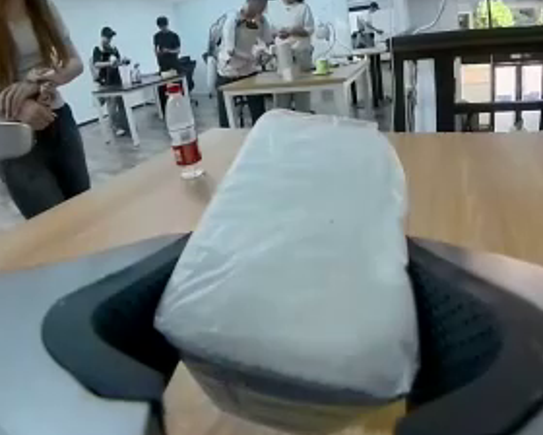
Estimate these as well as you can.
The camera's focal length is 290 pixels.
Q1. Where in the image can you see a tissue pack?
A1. (x=291, y=247)

